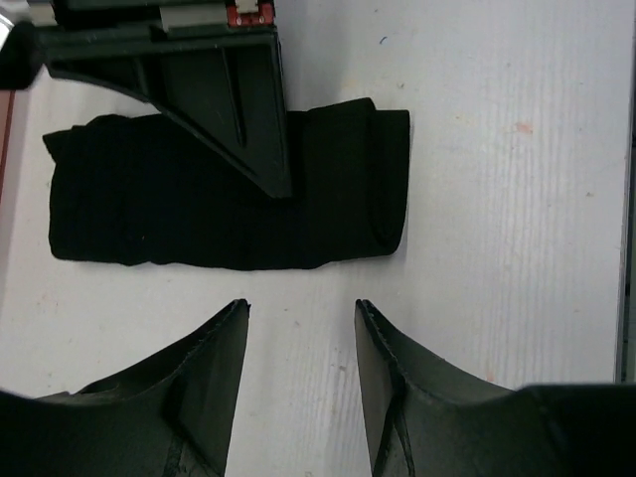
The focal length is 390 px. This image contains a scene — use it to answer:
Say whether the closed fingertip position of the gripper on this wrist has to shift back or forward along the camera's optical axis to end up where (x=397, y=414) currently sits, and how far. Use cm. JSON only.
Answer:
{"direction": "back", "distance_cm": 7.4}

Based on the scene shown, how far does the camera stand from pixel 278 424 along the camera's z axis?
0.744 feet

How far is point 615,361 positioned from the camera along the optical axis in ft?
0.603

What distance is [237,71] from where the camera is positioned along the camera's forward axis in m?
0.182

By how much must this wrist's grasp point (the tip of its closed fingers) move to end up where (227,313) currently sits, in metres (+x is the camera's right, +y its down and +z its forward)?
(-0.023, -0.001, -0.023)

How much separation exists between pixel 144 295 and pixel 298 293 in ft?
0.361

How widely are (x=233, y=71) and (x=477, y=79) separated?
0.131 meters

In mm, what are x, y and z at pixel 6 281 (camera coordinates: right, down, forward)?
(-245, 31, 295)

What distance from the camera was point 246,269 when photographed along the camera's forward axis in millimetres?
237

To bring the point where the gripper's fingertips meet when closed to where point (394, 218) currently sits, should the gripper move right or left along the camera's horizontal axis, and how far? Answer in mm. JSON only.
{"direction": "right", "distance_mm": 45}

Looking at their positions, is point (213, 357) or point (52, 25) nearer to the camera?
point (213, 357)

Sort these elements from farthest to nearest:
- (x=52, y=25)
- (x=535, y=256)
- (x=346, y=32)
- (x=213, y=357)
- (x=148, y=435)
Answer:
1. (x=346, y=32)
2. (x=535, y=256)
3. (x=52, y=25)
4. (x=213, y=357)
5. (x=148, y=435)

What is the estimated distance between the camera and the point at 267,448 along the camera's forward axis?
22.7 centimetres

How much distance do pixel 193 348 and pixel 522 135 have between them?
19.3 cm

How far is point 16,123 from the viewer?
1.004ft

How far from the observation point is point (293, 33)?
0.245m

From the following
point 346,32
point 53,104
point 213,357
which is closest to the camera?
point 213,357

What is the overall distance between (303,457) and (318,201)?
0.147m

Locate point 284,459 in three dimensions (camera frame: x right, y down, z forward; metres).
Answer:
(-0.023, 0.127, 0.224)

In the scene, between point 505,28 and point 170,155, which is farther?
point 170,155

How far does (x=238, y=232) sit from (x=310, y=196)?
2.00 inches

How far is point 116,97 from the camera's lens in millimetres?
280

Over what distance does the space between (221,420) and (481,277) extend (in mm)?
151

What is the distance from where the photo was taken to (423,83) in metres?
0.220

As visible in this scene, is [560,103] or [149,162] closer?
[560,103]

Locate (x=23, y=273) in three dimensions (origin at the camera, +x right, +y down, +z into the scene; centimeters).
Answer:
(-22.9, 2.4, 29.2)

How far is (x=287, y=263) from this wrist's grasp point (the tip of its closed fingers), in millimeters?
82
